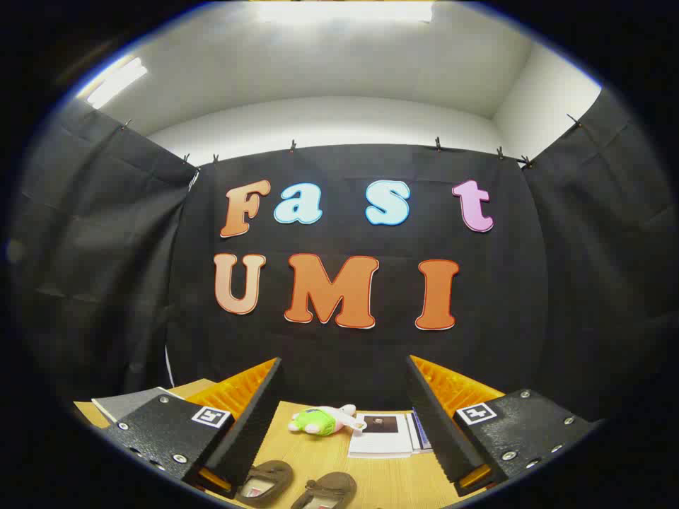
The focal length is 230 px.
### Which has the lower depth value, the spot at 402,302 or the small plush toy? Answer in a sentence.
The small plush toy is closest.

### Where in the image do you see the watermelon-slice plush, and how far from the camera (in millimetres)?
I can't tell, because I don't see any watermelon-slice plush.

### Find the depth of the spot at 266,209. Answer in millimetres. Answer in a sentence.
The camera is 1073 mm from the spot at 266,209.

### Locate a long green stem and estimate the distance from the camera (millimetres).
I can't tell, because I don't see any long green stem.

